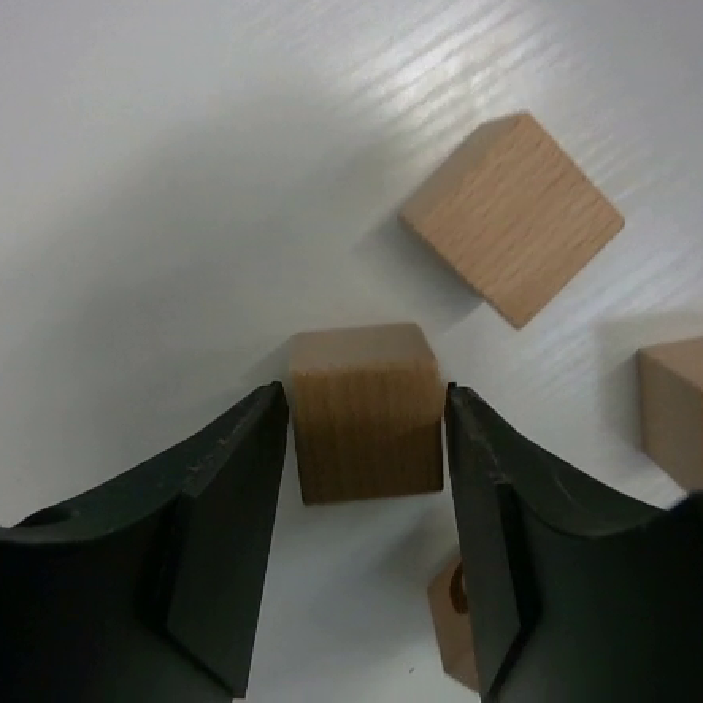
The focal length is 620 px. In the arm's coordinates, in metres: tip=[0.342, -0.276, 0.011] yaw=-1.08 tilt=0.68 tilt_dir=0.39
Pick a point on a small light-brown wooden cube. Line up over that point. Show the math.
Small light-brown wooden cube: at (368, 389)
Going straight down, the gripper lands at: (361, 400)
Error right in the picture ≈ 0.001 m
Error up in the picture ≈ 0.010 m
Picture right, in the arm's axes = (cos(yaw), sin(yaw)) = (cos(-1.08), sin(-1.08)) = (0.471, -0.882)
Picture up, in the arm's axes = (-sin(yaw), cos(yaw)) = (0.882, 0.471)
Move = error right · picture right + error up · picture up = 0.001 · (0.471, -0.882) + 0.010 · (0.882, 0.471) = (0.009, 0.004) m
New position = tip + move = (0.342, -0.276) + (0.009, 0.004) = (0.351, -0.272) m
Distance to move = √(0.009² + 0.004²) = 0.010 m
Lined up to begin with (within 0.02 m)? 0.010 < 0.02, so yes
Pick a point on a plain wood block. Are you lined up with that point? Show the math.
Plain wood block: at (508, 211)
Going straight down, the gripper lands at: (361, 400)
Error right in the picture ≈ 0.027 m
Error up in the picture ≈ 0.044 m
Picture right, in the arm's axes = (cos(yaw), sin(yaw)) = (cos(-1.08), sin(-1.08)) = (0.471, -0.882)
Picture up, in the arm's axes = (-sin(yaw), cos(yaw)) = (0.882, 0.471)
Move = error right · picture right + error up · picture up = 0.027 · (0.471, -0.882) + 0.044 · (0.882, 0.471) = (0.052, -0.003) m
New position = tip + move = (0.342, -0.276) + (0.052, -0.003) = (0.394, -0.279) m
Distance to move = √(0.052² + (-0.003)²) = 0.052 m
Lined up (within 0.02 m)? 0.052 ≥ 0.02, so no
